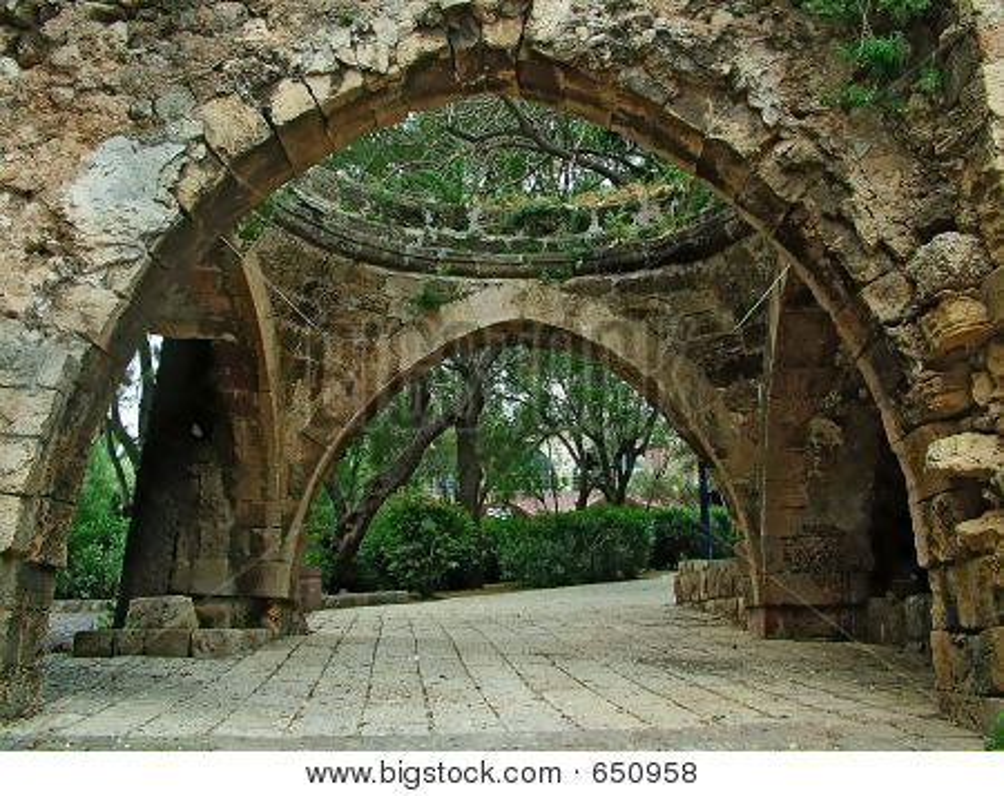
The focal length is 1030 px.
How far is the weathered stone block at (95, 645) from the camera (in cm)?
631.6
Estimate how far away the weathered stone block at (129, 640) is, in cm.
629.3
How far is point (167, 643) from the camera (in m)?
6.355
